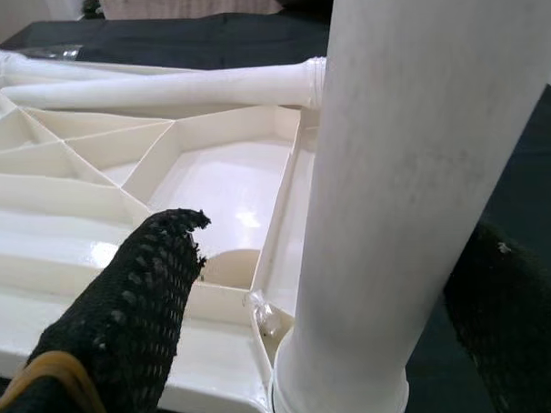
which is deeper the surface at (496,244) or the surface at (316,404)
I'd go with the surface at (316,404).
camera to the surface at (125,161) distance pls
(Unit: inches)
It's roughly 11.7 inches from the lens.
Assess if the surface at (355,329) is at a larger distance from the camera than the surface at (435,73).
Yep.
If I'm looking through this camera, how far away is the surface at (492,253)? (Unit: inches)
The camera is 2.9 inches from the surface at (492,253).
